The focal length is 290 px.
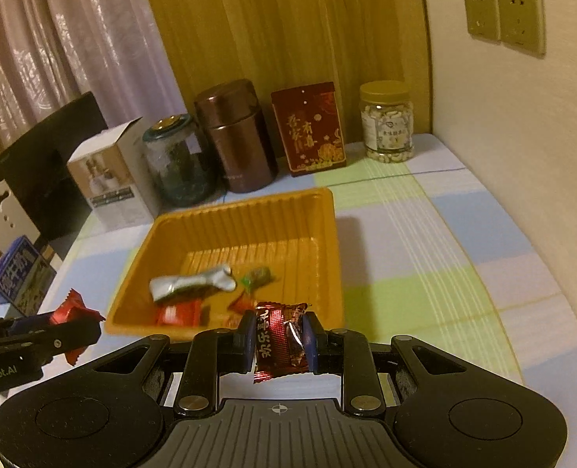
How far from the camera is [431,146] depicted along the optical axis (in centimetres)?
53.8

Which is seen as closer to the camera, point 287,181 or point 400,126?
point 400,126

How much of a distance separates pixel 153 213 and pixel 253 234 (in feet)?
0.814

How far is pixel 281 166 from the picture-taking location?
0.579 metres

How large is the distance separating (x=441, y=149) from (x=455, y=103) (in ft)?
0.345

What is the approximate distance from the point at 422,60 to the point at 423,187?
0.283 metres

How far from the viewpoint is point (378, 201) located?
44.4cm

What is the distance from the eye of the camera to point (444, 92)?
18.78 inches

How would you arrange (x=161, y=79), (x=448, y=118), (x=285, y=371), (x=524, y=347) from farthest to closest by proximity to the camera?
(x=161, y=79)
(x=448, y=118)
(x=524, y=347)
(x=285, y=371)

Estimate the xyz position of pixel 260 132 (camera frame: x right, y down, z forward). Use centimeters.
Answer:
(-4.8, -17.8, 48.9)

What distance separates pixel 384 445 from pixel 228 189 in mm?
541

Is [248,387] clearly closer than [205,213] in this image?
Yes

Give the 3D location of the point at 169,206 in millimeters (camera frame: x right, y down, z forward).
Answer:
(-243, -58, 565)

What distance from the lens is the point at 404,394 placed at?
0.066m

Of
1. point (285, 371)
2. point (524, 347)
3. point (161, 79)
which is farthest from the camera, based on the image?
point (161, 79)

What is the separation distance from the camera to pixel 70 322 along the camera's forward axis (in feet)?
0.428

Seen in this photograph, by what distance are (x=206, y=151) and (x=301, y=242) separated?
255 mm

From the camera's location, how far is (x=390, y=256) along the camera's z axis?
361 mm

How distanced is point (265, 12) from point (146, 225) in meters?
0.465

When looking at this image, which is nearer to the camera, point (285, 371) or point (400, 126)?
point (285, 371)

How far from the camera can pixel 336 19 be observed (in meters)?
0.426

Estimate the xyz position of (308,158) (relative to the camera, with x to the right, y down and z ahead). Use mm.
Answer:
(37, -137, 517)

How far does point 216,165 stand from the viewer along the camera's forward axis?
1.760ft
